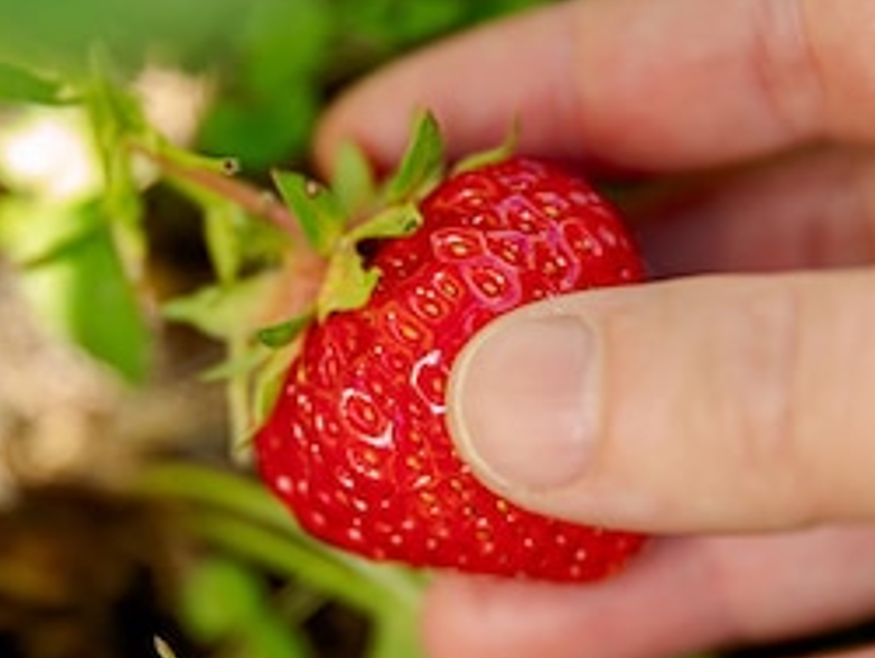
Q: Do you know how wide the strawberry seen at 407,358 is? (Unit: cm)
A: 3.5
